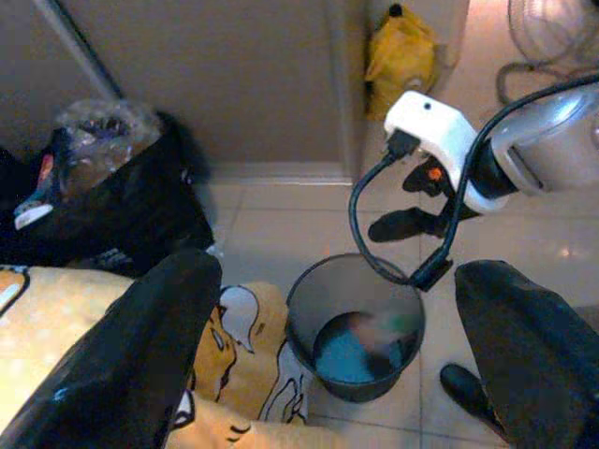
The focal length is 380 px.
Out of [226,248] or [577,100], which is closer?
[577,100]

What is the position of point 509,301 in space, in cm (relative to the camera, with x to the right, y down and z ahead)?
(4.3, 1.6, 7.9)

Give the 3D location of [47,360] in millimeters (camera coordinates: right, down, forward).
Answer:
(-192, 101, 286)

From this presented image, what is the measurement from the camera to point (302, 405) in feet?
2.106

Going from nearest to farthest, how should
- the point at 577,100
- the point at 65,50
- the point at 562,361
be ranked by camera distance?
the point at 562,361 < the point at 577,100 < the point at 65,50

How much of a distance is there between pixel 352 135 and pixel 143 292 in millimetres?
981

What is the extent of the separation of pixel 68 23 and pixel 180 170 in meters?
0.407

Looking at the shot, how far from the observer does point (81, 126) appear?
97.0 centimetres

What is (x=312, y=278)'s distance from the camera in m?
0.743

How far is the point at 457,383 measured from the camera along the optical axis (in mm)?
756

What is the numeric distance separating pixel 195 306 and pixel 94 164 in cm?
98.1

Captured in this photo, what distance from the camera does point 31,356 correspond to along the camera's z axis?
290 mm

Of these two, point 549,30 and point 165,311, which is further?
point 549,30

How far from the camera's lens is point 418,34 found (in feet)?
3.386

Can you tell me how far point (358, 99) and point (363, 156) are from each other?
0.176 meters

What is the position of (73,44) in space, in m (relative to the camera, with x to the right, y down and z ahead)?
(-0.526, -0.418, 0.870)

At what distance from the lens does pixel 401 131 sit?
11.00 inches

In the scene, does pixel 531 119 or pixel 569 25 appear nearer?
pixel 531 119

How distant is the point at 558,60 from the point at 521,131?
1.157 meters

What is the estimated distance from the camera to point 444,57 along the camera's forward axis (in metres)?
1.141

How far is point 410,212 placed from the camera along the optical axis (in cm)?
34.9

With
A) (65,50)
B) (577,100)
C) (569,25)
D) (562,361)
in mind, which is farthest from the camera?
(569,25)

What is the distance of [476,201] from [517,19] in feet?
3.796
